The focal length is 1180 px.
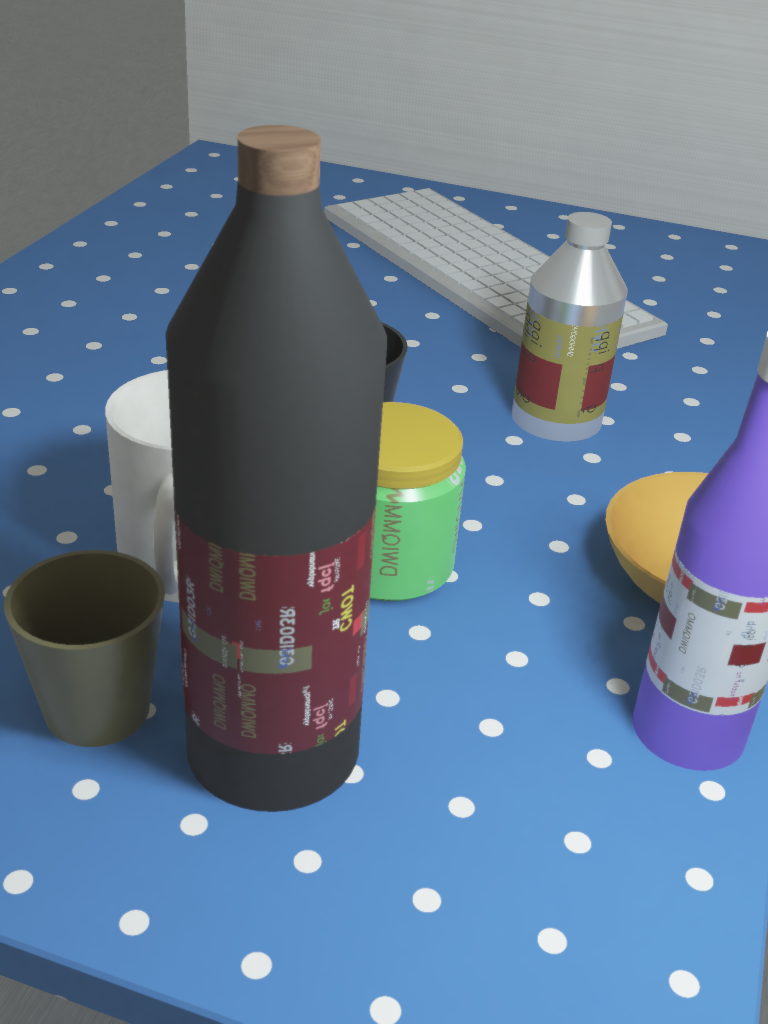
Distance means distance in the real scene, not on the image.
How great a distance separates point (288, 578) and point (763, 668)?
0.245m

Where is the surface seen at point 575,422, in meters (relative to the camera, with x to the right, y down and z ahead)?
(0.140, -0.065, 0.857)

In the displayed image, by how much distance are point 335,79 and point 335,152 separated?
0.080 m

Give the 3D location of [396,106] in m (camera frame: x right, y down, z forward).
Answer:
(0.014, -0.440, 1.276)

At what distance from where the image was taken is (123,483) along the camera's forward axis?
658mm

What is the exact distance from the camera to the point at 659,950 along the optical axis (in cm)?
51.7

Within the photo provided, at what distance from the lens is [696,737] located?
593 mm

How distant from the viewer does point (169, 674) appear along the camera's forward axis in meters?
0.640

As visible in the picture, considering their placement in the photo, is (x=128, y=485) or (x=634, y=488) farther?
(x=634, y=488)

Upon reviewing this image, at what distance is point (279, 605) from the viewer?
493mm

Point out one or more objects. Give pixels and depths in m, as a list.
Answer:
- bottle (570, 335): 0.817 m
- cup (85, 612): 0.614 m

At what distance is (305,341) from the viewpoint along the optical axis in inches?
17.05

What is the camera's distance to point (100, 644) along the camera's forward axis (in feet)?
1.785

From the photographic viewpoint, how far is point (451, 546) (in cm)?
69.8

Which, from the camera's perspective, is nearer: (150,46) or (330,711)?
(330,711)

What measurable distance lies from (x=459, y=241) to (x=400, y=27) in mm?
275

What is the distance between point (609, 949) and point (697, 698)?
0.131 metres

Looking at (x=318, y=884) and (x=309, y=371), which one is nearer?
(x=309, y=371)
